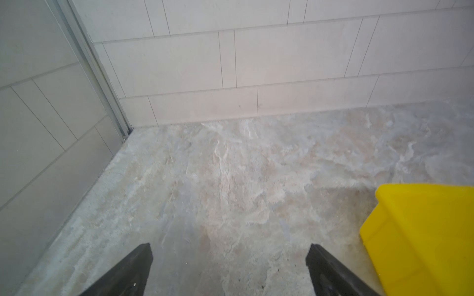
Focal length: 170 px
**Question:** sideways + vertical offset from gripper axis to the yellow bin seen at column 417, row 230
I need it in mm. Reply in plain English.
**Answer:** In the end effector's frame, pointing the fingers straight at the yellow bin seen at column 417, row 230 calls for a shift of 158 millimetres right and 29 millimetres down.

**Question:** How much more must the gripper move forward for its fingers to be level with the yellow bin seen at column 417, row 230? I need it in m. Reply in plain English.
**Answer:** The yellow bin seen at column 417, row 230 lies ahead of the gripper tips, along the gripper axis, by 0.034 metres.

